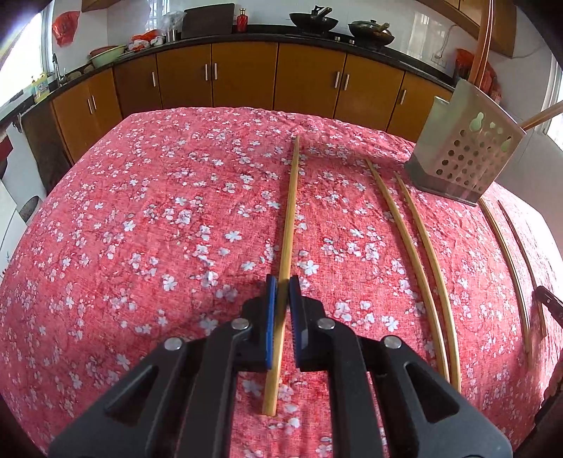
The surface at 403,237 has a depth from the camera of 163 millimetres.
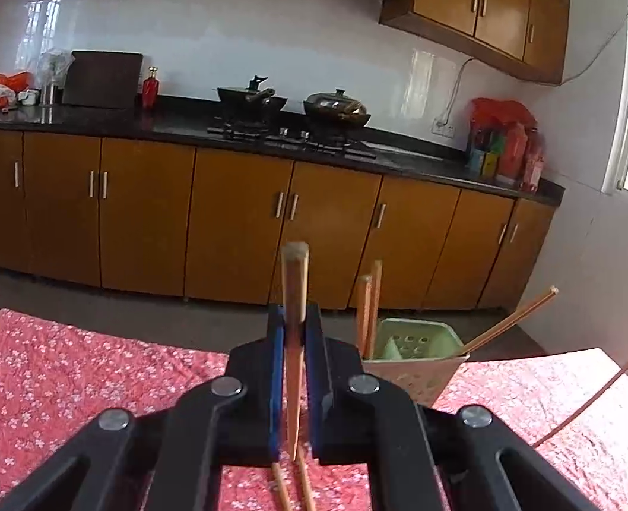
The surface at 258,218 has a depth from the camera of 1462 millimetres.
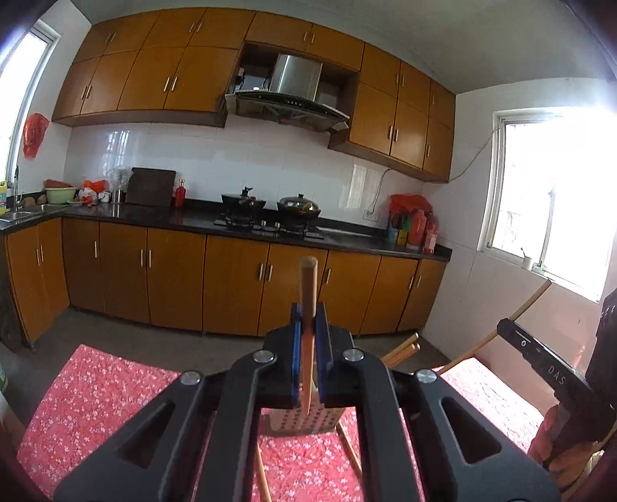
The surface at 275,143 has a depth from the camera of 1789 millimetres.
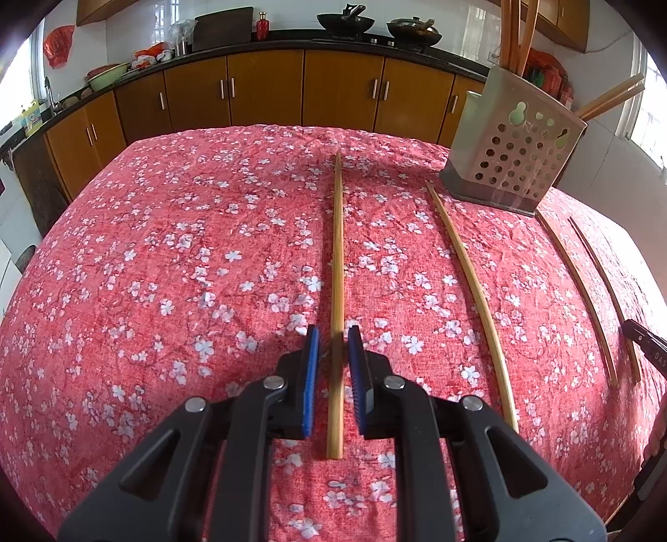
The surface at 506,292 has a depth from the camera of 163 millimetres.
